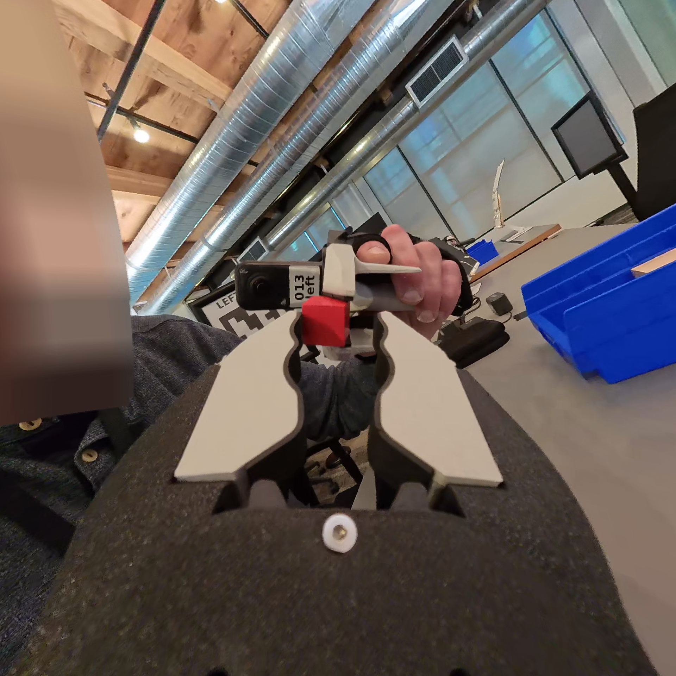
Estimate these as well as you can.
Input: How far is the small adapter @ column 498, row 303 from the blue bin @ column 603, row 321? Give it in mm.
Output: approx. 644 millimeters
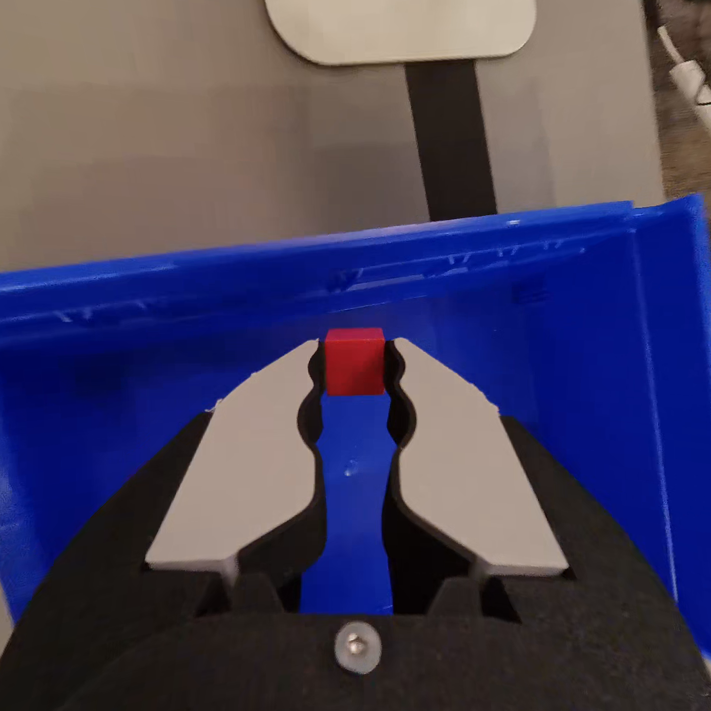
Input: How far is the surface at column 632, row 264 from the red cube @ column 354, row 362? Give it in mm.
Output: approx. 147 millimeters
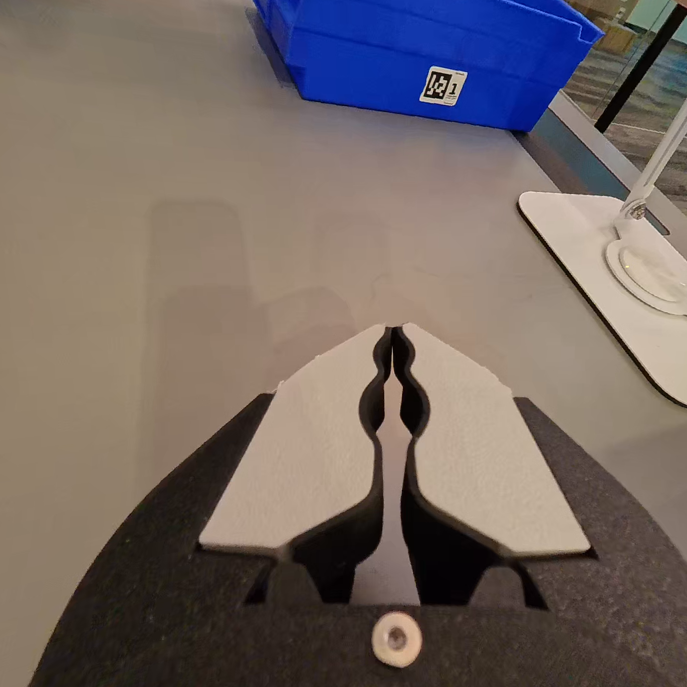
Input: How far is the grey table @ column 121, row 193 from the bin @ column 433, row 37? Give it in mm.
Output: approx. 274 millimeters
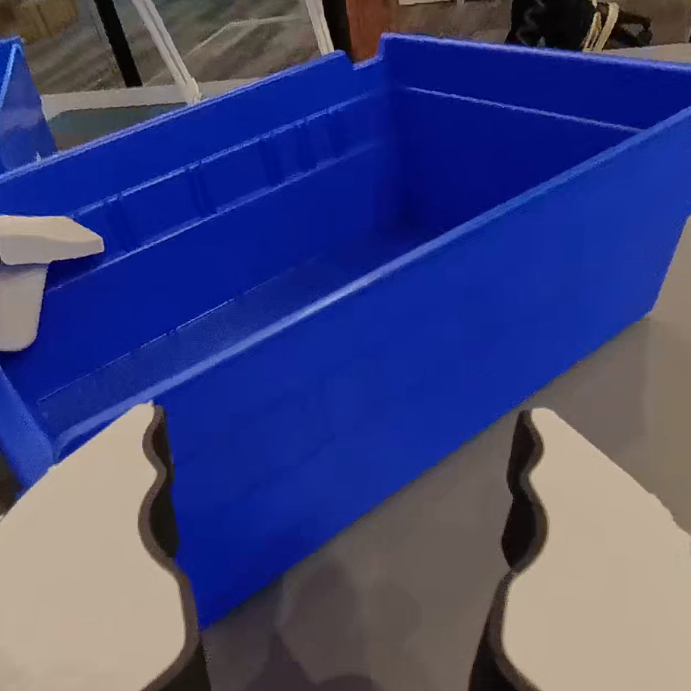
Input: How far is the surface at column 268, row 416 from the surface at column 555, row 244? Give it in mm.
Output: approx. 119 millimeters
